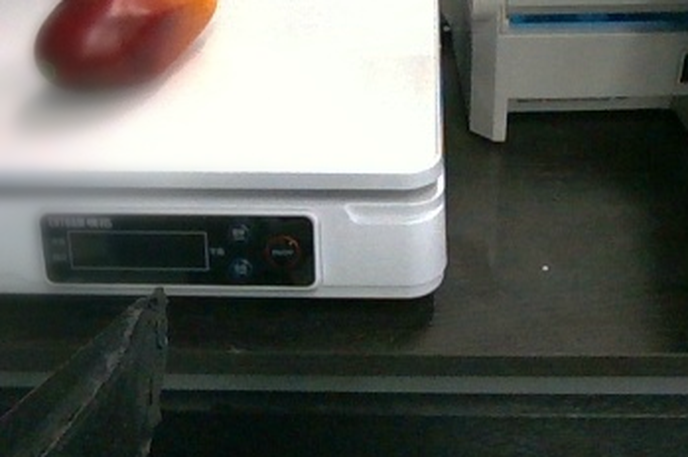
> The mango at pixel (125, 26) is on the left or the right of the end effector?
Left
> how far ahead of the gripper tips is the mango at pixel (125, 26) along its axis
Approx. 12.2 in
